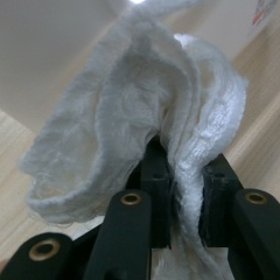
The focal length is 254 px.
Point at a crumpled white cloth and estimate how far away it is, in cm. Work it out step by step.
Pixel: (144, 88)
Endpoints: (41, 130), (227, 143)
Size in pixels = √((227 − 41)² + (143 − 130)²) = 186 px
Real size ≈ 6.7 cm
Depth = focal length × real size ÷ size in pixels = 254 × 6.7 ÷ 186 = 9.1 cm
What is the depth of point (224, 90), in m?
0.085
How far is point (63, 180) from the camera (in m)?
0.095
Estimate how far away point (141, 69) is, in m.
0.088
